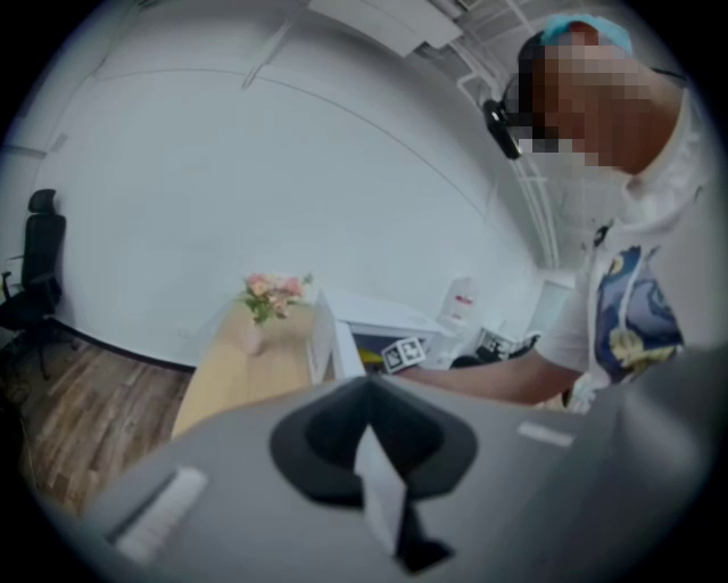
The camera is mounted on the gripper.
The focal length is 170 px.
1. Which of the spot at pixel (421, 195) or the microwave at (380, 326) is the shorter distance from the camera?
microwave at (380, 326)
2. Which of the spot at pixel (248, 343) or the spot at pixel (477, 208) is the shorter distance from the camera?
spot at pixel (248, 343)
3. Which of the spot at pixel (316, 331) or the spot at pixel (349, 185) is the shorter distance from the camera?
spot at pixel (316, 331)
4. Which of the spot at pixel (357, 155) or the spot at pixel (396, 245) is the shorter distance from the camera?
spot at pixel (357, 155)
5. Can you measure the microwave at (380, 326) to the spot at pixel (357, 155) (centimeters)? Just the number.
120.0
